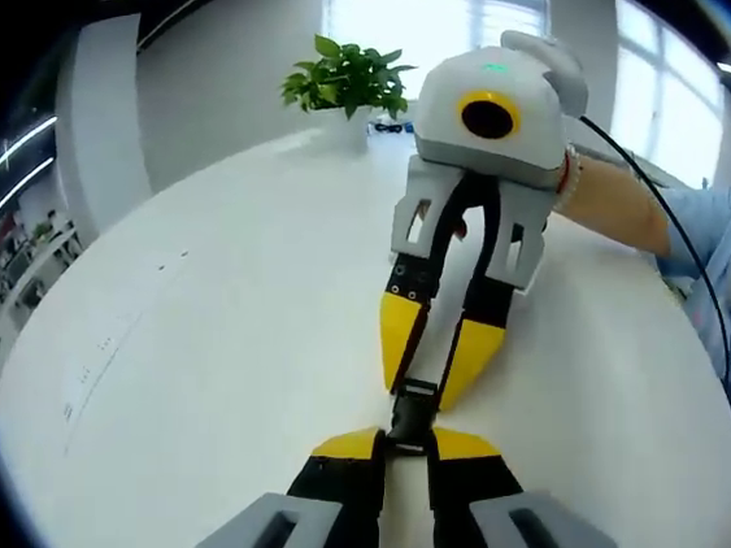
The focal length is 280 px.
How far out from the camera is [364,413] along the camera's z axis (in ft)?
0.411

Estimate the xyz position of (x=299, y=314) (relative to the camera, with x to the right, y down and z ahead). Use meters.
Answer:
(-0.047, 0.028, 0.188)

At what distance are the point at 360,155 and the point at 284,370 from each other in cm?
60.6

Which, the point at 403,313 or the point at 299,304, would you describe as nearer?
the point at 403,313

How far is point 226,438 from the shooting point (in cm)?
11.4

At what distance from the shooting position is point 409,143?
79.3 centimetres

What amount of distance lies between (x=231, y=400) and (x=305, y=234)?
0.633 feet

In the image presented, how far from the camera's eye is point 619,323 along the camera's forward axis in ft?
0.490

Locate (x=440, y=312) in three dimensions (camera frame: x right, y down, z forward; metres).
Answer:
(0.051, 0.026, 0.180)

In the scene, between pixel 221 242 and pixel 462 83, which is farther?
pixel 221 242

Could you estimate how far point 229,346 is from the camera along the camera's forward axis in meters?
0.167

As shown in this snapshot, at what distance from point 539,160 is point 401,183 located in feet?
1.154

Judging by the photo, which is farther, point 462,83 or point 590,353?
point 590,353

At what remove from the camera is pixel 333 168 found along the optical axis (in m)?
0.538

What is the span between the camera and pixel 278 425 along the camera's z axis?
121 mm

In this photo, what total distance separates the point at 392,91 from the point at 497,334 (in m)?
0.753

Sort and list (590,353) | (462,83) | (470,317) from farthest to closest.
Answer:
(590,353), (470,317), (462,83)

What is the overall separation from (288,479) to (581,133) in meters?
1.892

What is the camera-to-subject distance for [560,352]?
0.140 m

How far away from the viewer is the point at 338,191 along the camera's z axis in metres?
0.401

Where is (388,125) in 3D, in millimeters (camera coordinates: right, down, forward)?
(85, -661, 1090)

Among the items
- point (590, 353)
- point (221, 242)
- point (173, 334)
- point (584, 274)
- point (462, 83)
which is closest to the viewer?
point (462, 83)

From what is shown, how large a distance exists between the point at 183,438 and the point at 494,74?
0.755 ft
